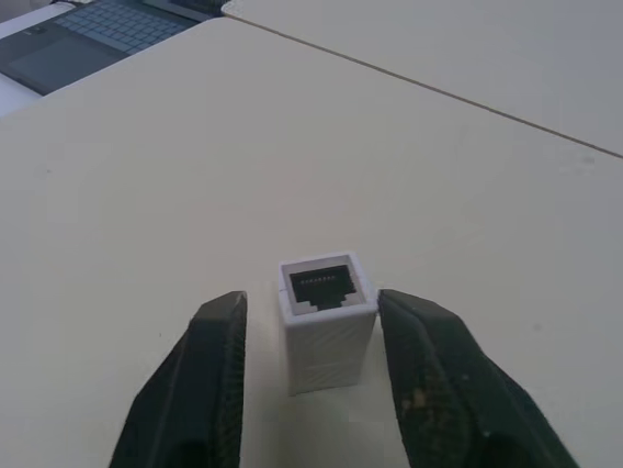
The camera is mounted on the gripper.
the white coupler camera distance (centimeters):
10
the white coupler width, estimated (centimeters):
2
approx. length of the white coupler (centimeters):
4
